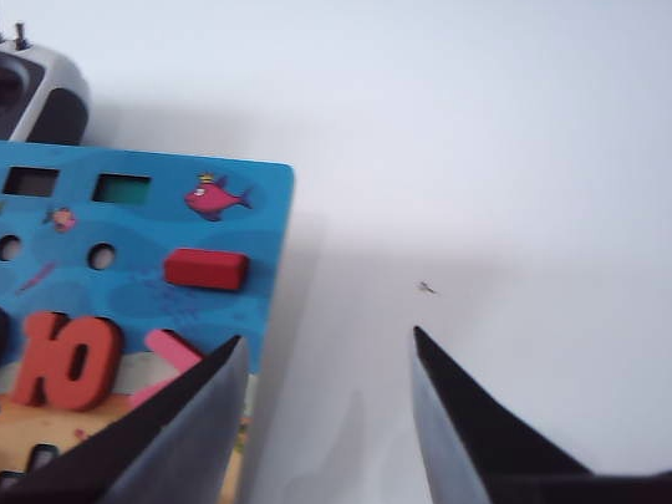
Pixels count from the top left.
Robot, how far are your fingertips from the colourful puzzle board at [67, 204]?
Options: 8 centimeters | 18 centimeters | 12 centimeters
18 centimeters
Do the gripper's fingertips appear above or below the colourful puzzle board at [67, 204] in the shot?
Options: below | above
below
